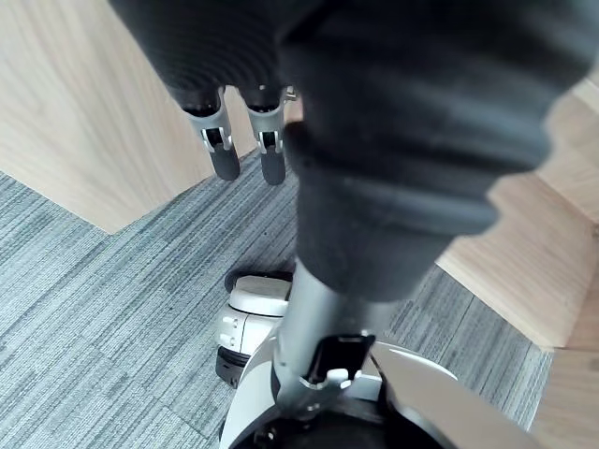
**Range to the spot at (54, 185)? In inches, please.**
The spot at (54, 185) sits about 14.0 in away.

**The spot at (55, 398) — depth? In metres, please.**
About 0.505 m from the camera.

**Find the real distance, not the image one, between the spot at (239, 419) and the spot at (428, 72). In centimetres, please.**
Straight line: 12.9 cm.

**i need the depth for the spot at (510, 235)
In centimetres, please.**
The camera is 68.8 cm from the spot at (510, 235).

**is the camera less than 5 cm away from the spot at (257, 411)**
no

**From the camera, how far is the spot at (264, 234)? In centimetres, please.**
It's about 65.3 cm away.

